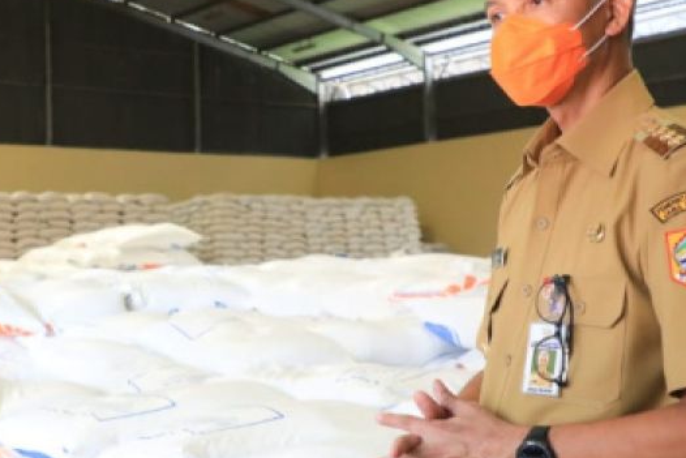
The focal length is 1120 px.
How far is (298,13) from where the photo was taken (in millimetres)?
12612

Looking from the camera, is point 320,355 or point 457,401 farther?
point 320,355

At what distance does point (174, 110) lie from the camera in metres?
13.1

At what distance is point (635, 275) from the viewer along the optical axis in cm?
117

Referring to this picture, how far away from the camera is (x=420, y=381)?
2.76m

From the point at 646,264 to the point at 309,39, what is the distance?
12498mm

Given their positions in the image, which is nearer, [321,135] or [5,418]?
[5,418]

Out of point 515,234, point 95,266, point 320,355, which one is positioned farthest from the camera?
point 95,266

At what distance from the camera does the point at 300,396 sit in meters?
2.76

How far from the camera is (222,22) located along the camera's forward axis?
13183mm

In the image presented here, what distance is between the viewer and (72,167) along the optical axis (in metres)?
11.9

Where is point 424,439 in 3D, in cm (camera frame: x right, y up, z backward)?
(9, -22, -119)

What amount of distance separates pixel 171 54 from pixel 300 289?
9325 millimetres

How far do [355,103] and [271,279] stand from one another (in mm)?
9739

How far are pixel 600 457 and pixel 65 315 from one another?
284 cm

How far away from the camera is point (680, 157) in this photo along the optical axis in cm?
114

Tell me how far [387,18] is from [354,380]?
32.9 feet

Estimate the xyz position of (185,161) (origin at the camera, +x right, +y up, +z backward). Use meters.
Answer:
(-1.82, 0.78, -12.92)

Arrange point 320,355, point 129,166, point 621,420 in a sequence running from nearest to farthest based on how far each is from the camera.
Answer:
point 621,420
point 320,355
point 129,166

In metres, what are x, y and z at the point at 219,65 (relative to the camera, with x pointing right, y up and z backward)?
(-1.49, 1.96, -13.59)

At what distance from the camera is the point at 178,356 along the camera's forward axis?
3.27m

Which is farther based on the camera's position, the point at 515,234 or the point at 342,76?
the point at 342,76

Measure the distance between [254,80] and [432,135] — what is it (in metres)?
2.42
